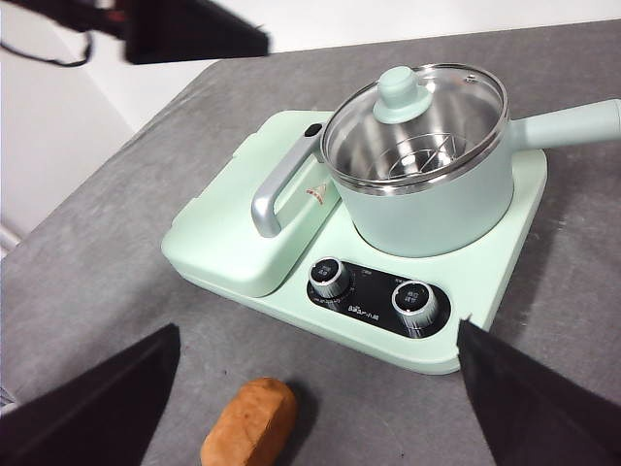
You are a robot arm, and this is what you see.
If I crop a thin strip at a time from the right side, which of the lid at (x=421, y=125) or the side handle at (x=264, y=216) stays in the picture longer?
the side handle
Which direction, right or left in the image, do you nudge the side handle at (x=264, y=216) to move it nearer the lid at (x=421, y=125)?
right
